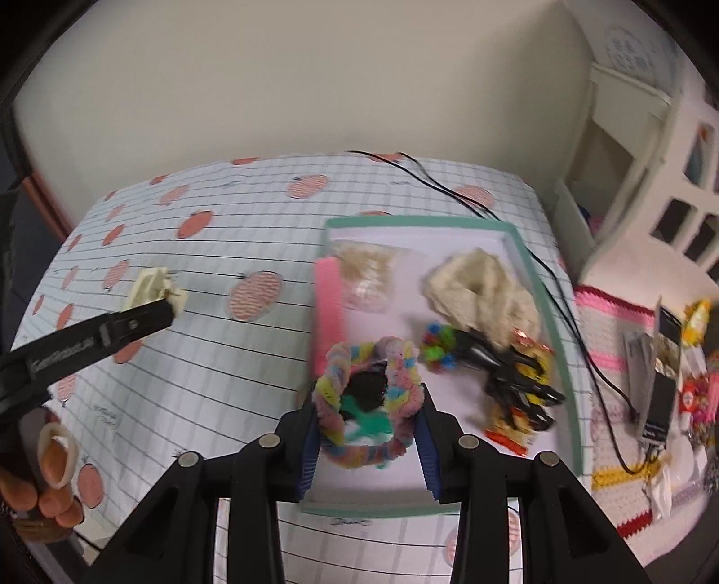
what is distance of the teal-rimmed white tray @ (526,256) to the camera
(Unit: inches) Roughly is fine.
Answer:
11
What's the camera's distance to the pink comb @ (328,301)? (Unit: inches) Roughly is fine.
Answer:
9
Checking: how far is the fluffy pastel scrunchie @ (369,395) from my camera right now? (Unit: inches) Roughly is fine.
Answer:
8
What's the camera's distance to the cream scrunchie @ (481,288)? (Unit: inches) Roughly is fine.
Answer:
9
Please determine whether the surface at (460,381) is closer to the camera than the surface at (289,107).
Answer:
yes
How far from the camera would you say the surface at (527,419) is? (Unit: inches) Roughly is fine.
Answer:
7
